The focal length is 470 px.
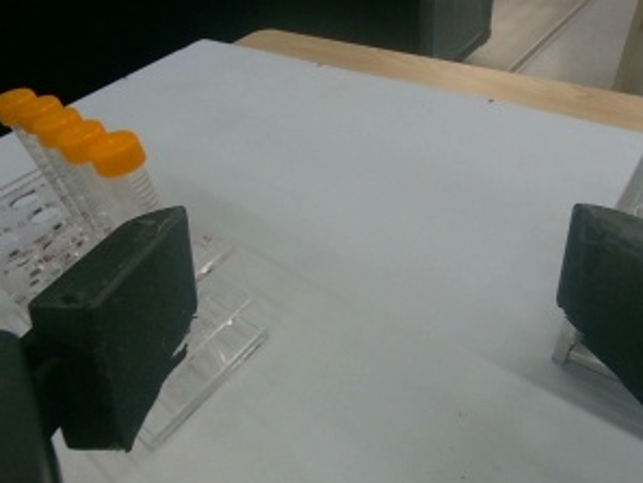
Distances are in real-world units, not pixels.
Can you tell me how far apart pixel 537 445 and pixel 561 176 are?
202 millimetres

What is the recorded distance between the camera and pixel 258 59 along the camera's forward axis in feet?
1.819

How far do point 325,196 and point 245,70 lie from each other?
10.21 inches

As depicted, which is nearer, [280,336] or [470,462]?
[470,462]

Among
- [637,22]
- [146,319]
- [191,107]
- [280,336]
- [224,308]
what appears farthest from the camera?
[637,22]

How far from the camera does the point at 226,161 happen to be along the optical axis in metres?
0.402

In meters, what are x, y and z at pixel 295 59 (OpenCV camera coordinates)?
(-0.029, -0.210, 0.542)

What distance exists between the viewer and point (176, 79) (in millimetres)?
540

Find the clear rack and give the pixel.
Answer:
[3, 224]

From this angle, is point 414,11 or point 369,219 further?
point 414,11

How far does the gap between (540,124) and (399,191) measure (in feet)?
0.469

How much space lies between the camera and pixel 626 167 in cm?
32.6

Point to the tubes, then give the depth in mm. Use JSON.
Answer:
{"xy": [96, 154], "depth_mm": 196}

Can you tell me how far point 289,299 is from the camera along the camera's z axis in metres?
0.283

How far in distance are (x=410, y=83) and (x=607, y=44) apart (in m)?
2.008

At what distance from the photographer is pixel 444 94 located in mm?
435

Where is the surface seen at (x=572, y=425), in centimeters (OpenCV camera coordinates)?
(11.3, 8.2, 20.5)

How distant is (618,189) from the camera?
31.1 centimetres

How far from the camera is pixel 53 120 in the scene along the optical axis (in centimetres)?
22.2
